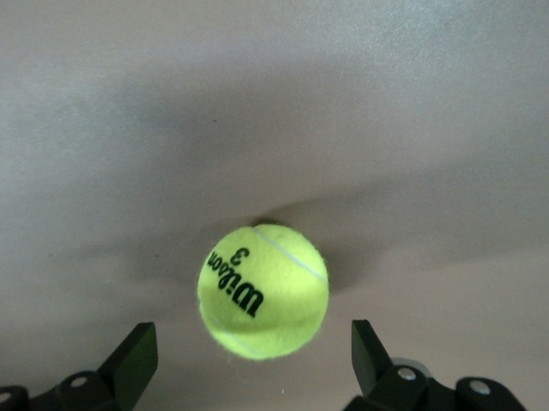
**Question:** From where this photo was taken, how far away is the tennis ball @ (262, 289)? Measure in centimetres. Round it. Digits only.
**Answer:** 15

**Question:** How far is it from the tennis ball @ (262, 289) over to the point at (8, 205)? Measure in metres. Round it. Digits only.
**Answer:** 0.17

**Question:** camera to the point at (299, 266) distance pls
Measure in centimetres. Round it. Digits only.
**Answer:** 16

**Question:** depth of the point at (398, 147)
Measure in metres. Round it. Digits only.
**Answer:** 0.18

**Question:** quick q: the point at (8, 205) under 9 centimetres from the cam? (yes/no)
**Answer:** no

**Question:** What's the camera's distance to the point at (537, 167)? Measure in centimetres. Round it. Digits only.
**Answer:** 18

